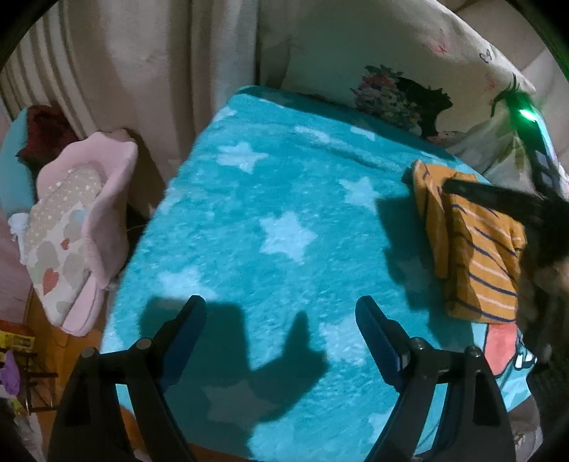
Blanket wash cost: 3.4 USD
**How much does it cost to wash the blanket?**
Washing the blanket costs 3.4 USD.

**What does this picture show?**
A robot gripper is open above a bed covered with a teal, star-patterned blanket, with a folded striped cloth at the right side.

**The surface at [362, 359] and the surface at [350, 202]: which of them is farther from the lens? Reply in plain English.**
The surface at [350, 202], it's more distant.

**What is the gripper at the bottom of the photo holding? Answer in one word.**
Nothing

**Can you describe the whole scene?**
A bed with a teal blanket patterned with pale stars fills most of the view, and a folded tan cloth with dark stripes lies on its right side. A pink chair with a heart-patterned cushion stands on the left, and pale curtains hang behind. Two black gripper fingers reach in from the bottom, and another dark device with a green light is blurred at the right.

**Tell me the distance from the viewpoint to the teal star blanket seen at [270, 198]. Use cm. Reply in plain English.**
The camera is 23 centimetres from the teal star blanket seen at [270, 198].

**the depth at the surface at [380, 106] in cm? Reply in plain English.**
The surface at [380, 106] sits about 27 centimetres away.

